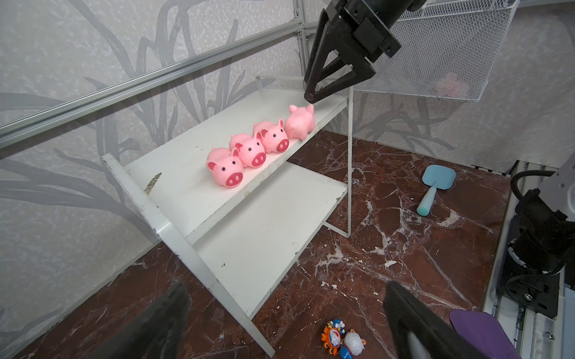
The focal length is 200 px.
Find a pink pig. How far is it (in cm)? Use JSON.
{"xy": [224, 163], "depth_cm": 19.1}
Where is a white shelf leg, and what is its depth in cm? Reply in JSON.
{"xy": [168, 233], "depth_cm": 15.0}
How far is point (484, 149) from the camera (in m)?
0.615
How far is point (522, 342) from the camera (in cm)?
32.1
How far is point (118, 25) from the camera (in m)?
0.452
